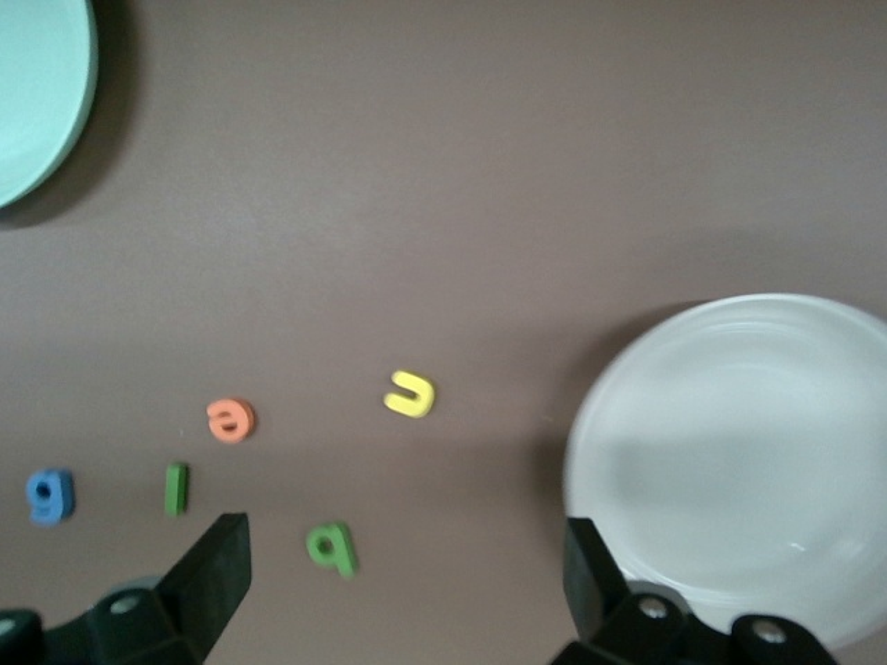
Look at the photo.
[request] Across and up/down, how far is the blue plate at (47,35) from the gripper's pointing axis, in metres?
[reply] left: 0.214 m, up: 0.212 m
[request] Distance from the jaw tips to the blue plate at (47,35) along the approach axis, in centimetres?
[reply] 16.5 cm
